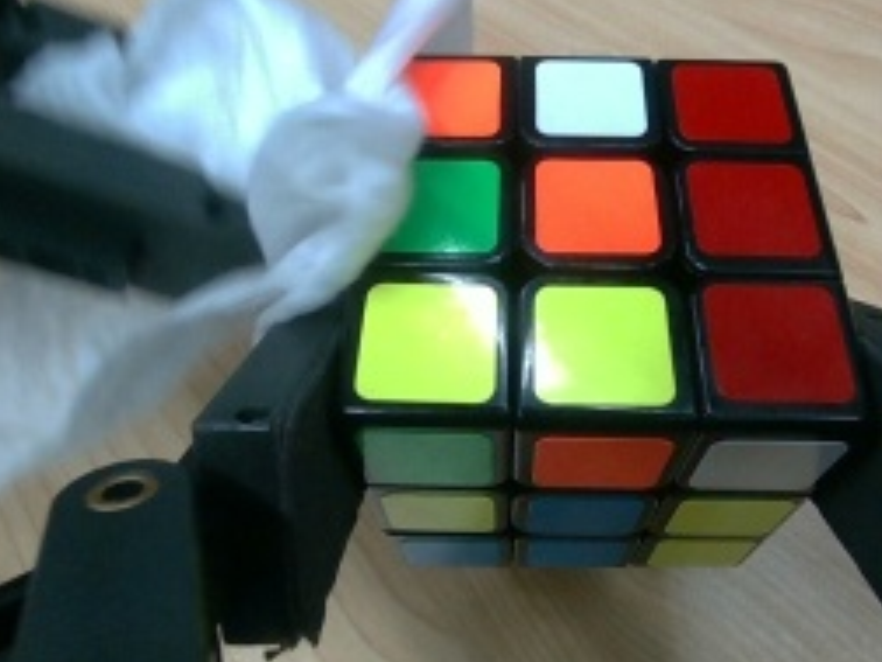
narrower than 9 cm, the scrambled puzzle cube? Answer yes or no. yes
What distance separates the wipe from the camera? 9.1 cm
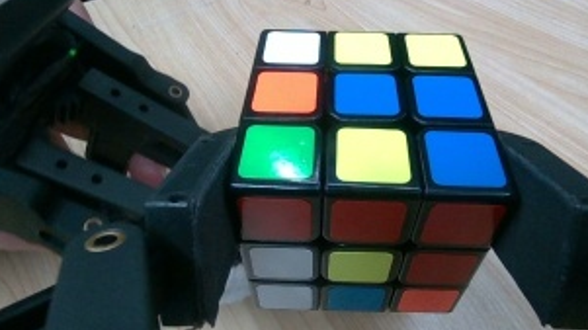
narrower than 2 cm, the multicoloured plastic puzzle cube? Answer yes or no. no
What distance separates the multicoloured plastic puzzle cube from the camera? 7.7 cm
